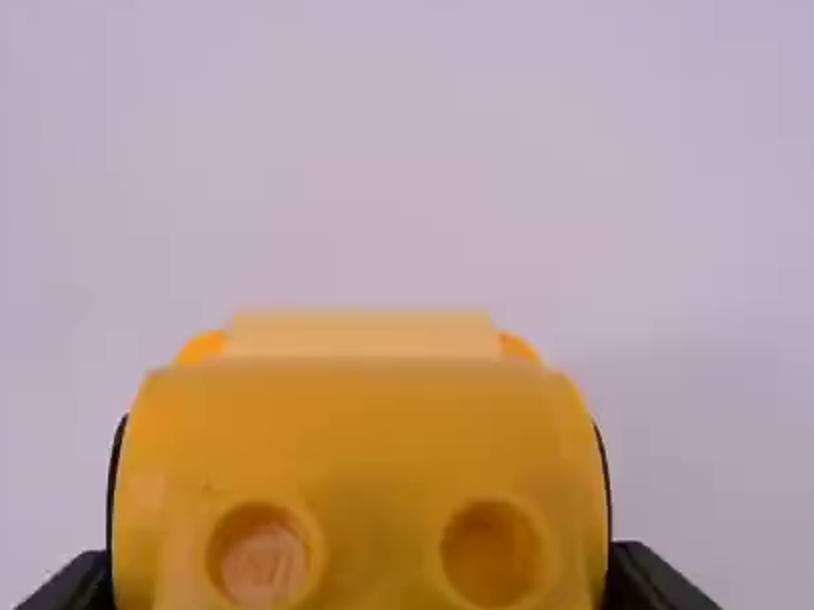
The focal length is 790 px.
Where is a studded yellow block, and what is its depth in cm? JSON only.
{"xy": [359, 499], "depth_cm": 6.8}
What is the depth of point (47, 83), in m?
0.217
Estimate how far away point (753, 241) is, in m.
0.212
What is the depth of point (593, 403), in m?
0.192
